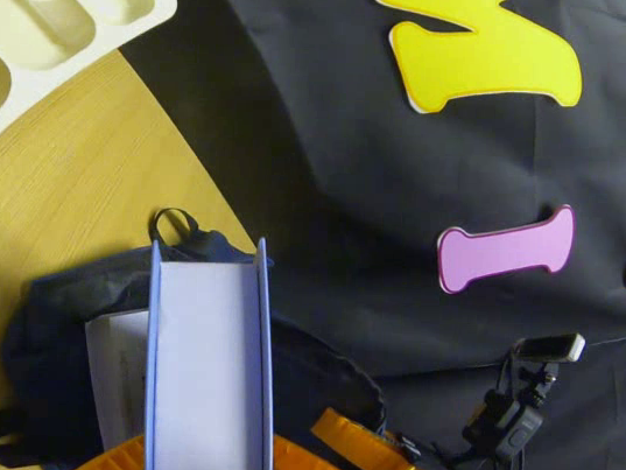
dist the surface at (168, 125) to the surface at (154, 359)? (in centimeters)
Answer:
48.5 centimetres.
Which one is more distant from the lens: the surface at (168, 125) or the surface at (34, 365)?
Answer:
The surface at (168, 125).
Distance of the surface at (233, 83) from the lens? (in centimeters)
Answer:
44.3 centimetres.
